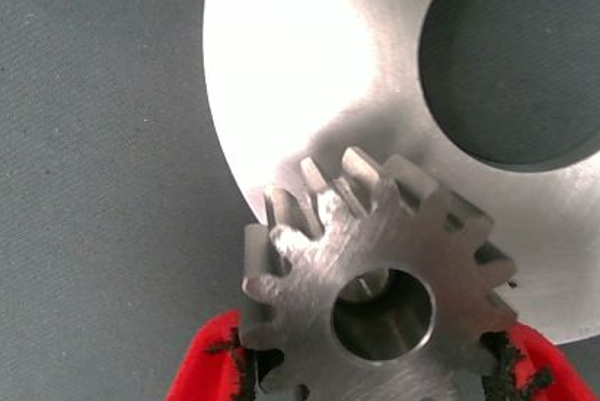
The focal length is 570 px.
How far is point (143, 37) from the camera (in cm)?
11.5
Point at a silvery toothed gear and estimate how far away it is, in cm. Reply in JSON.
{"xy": [380, 251], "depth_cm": 7.8}
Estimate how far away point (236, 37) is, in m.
0.109
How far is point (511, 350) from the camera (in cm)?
8.2
